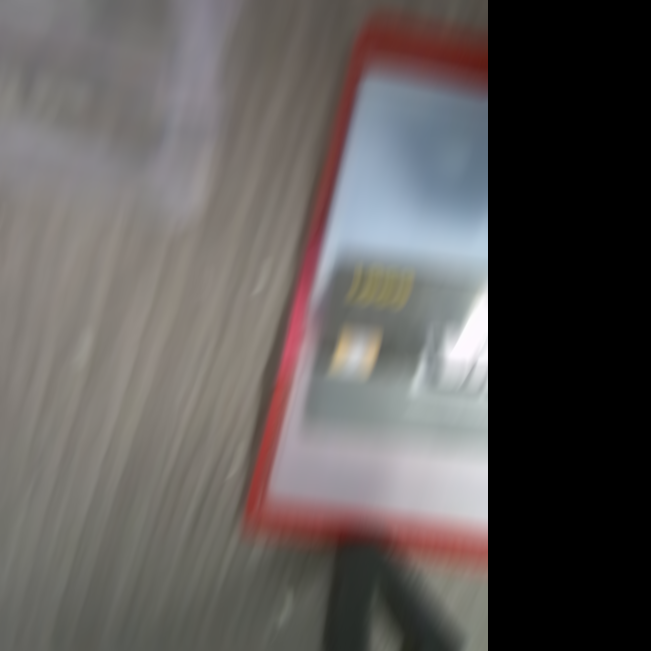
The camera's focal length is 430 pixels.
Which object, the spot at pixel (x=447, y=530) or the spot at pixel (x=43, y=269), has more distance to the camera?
the spot at pixel (x=447, y=530)
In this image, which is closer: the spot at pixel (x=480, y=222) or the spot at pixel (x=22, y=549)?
the spot at pixel (x=480, y=222)
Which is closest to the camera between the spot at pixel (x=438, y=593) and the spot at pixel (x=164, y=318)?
the spot at pixel (x=164, y=318)
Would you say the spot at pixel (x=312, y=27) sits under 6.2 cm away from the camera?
no
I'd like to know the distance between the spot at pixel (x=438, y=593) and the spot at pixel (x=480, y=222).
about 13.4 cm
